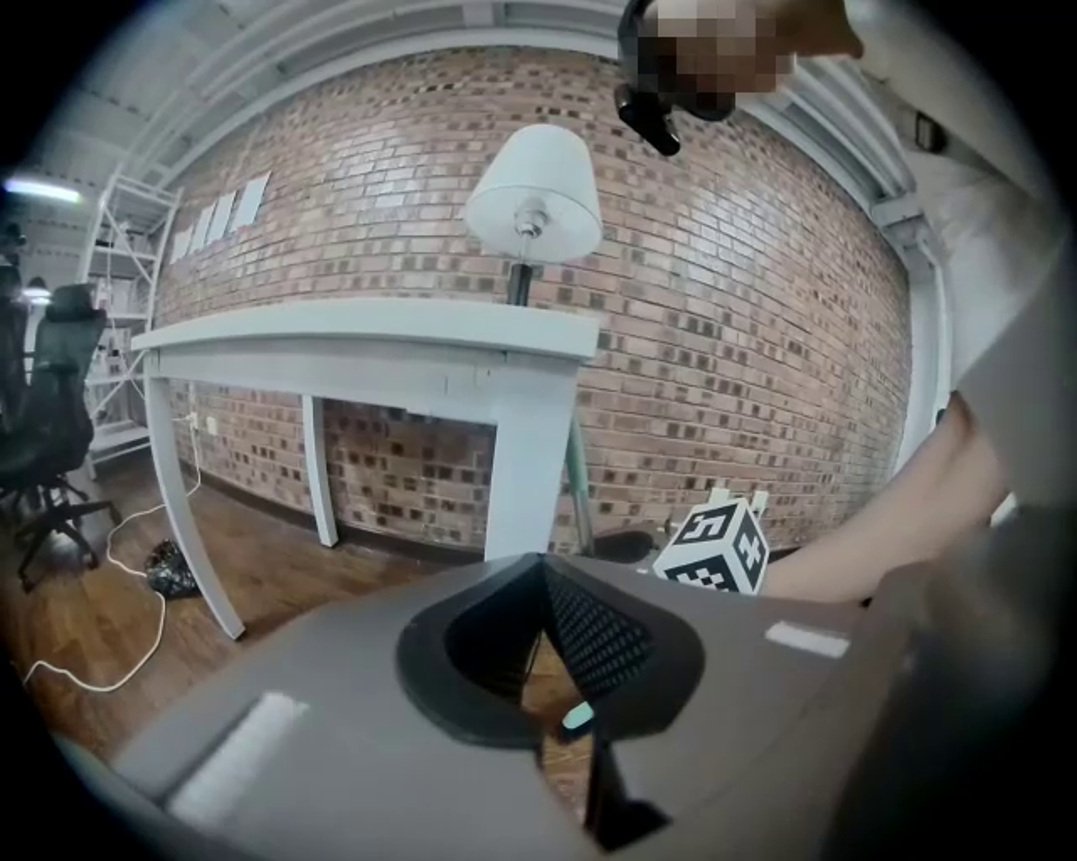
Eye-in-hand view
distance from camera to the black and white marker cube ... 15.3 centimetres.
